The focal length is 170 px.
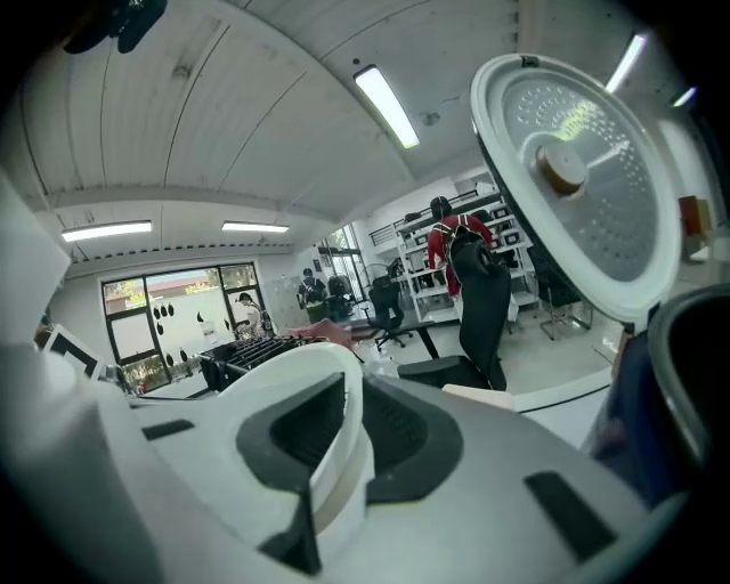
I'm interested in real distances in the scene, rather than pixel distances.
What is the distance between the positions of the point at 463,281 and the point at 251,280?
441.2 cm

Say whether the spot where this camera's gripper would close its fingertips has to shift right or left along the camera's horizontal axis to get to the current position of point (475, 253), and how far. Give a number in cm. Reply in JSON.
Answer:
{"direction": "right", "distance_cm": 53.6}

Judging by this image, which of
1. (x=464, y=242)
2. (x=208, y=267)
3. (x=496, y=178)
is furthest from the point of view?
(x=208, y=267)

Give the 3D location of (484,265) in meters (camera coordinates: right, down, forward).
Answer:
(0.549, -0.114, 0.626)

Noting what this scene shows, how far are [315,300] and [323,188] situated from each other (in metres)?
1.944

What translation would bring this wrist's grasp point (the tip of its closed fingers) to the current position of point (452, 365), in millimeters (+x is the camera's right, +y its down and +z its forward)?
(361, 214, 442)

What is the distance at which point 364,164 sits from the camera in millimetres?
2259

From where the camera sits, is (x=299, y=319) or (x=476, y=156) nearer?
(x=476, y=156)

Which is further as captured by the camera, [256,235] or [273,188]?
[256,235]

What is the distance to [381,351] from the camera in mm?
2598

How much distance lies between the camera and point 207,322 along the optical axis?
299.9 centimetres

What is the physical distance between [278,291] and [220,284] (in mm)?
1384

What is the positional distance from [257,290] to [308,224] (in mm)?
2074

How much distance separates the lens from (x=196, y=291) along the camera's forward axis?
116.10 inches

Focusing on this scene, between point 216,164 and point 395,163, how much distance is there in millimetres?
2518

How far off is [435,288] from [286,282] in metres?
3.444

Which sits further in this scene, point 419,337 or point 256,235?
point 256,235

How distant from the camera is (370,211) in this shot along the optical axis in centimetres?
356.6

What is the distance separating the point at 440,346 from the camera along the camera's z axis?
7.156 feet

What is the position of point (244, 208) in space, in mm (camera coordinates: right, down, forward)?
(-1645, -1260, 2181)

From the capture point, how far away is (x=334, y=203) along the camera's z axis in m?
3.229

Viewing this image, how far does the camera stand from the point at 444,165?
8.387 ft

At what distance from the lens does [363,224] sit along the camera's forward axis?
180.21 inches

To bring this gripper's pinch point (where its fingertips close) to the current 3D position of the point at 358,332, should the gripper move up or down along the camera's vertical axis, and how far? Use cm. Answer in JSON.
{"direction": "down", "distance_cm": 82.5}

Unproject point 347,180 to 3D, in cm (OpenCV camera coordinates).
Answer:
(-12.1, -185.7, 258.2)

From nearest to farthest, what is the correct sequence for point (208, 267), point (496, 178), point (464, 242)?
point (464, 242) < point (496, 178) < point (208, 267)

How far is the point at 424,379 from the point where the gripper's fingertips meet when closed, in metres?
0.599
